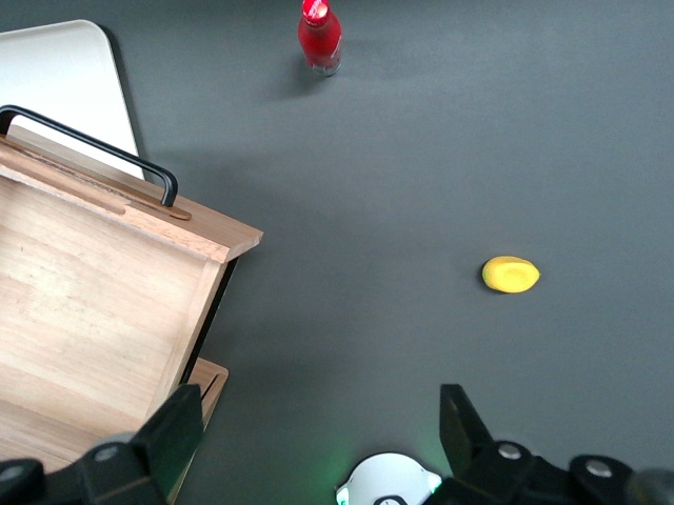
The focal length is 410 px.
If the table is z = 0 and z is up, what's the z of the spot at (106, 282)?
Approximately 20.3 cm
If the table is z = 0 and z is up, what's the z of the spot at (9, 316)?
Approximately 20.6 cm
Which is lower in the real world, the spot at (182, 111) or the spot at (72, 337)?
The spot at (182, 111)
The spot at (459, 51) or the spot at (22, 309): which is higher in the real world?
The spot at (22, 309)
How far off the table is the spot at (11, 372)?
Approximately 20.9 cm
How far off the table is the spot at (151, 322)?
Approximately 20.5 cm
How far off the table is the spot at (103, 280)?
Approximately 20.3 cm
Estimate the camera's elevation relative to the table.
Approximately 63.2 cm
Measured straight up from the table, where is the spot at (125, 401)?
Approximately 20.9 cm
